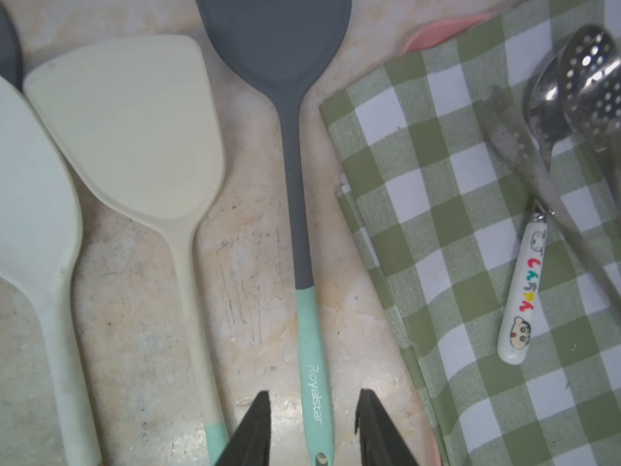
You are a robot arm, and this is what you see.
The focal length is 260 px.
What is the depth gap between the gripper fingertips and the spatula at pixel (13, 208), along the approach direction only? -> 8.0cm ahead.
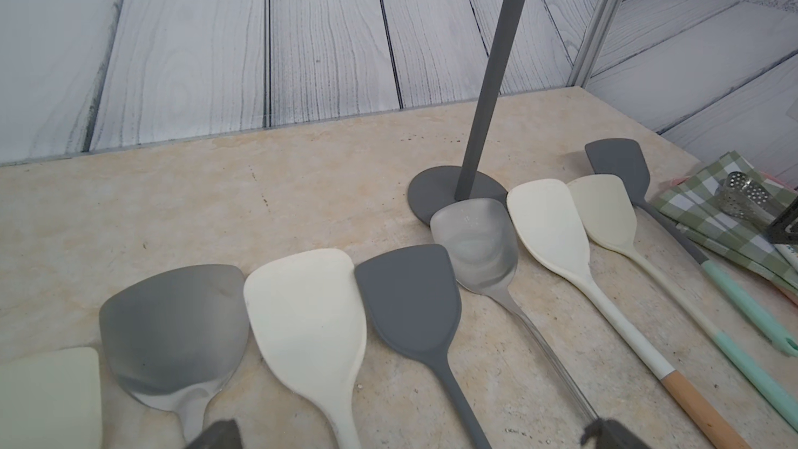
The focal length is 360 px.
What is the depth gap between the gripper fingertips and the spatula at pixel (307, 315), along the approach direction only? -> 16.2cm ahead.
